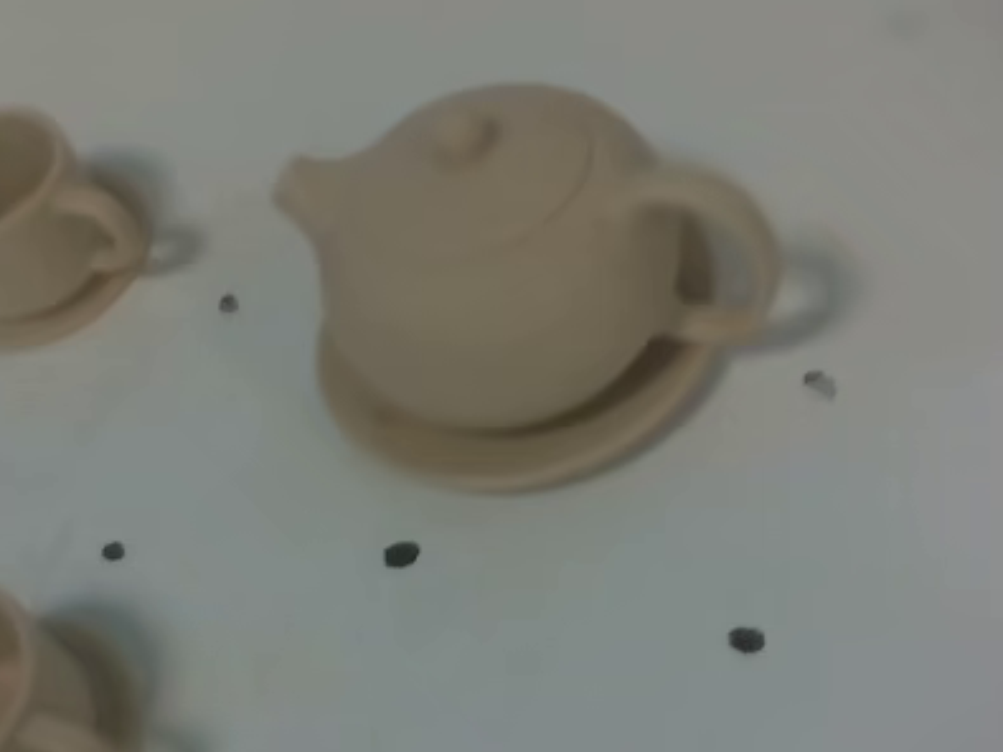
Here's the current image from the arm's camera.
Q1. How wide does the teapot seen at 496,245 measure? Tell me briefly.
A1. Around 9.7 cm across.

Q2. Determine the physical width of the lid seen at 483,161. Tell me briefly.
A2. Just about 5.7 cm.

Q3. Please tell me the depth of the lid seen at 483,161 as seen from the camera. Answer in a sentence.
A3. It's about 34.9 cm away.

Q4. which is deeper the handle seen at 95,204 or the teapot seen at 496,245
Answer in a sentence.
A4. That's the handle.

